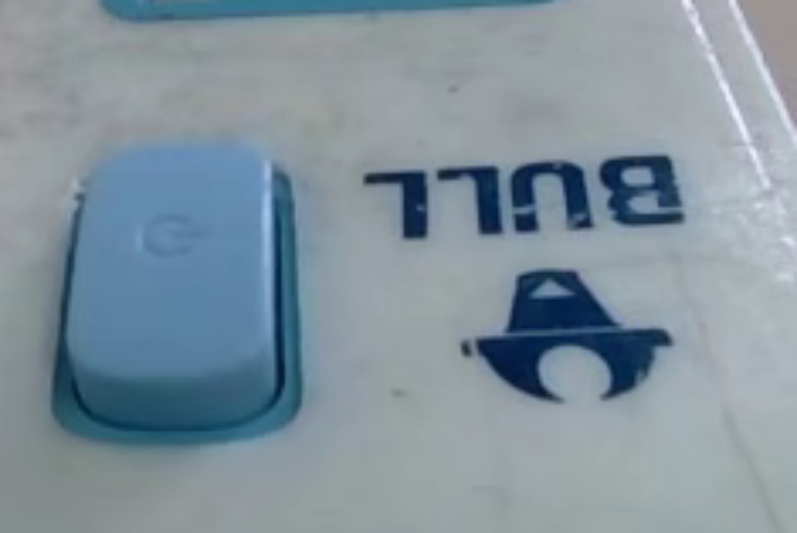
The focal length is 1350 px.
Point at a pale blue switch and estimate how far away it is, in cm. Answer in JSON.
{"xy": [174, 307], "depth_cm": 6.8}
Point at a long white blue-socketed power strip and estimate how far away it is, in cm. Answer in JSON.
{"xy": [398, 453], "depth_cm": 6.5}
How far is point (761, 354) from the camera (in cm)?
6.8
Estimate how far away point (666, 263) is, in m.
0.07
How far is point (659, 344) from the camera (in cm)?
6.9
